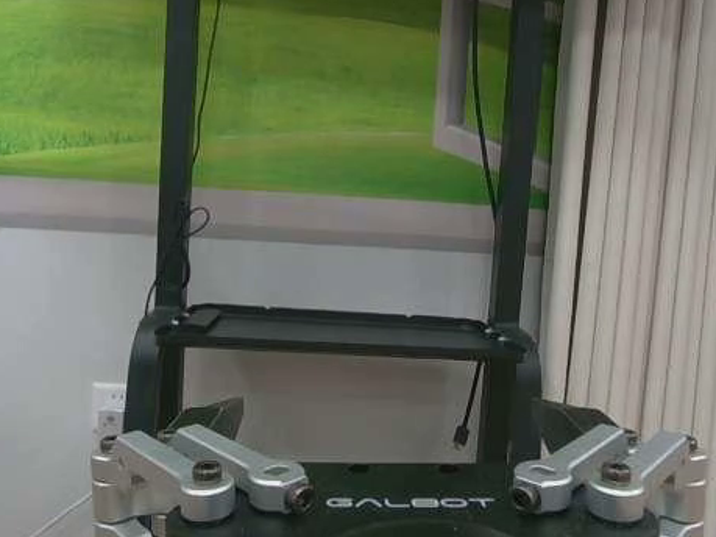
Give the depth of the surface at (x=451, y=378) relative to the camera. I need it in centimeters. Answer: 109.5 centimeters
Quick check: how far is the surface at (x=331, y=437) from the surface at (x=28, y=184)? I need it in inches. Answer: 26.2 inches
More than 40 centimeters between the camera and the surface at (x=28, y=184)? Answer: yep
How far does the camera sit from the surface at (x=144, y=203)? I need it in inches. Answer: 40.1 inches
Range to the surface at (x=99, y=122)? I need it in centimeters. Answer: 99.9 centimeters
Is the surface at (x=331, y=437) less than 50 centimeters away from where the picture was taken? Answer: nope
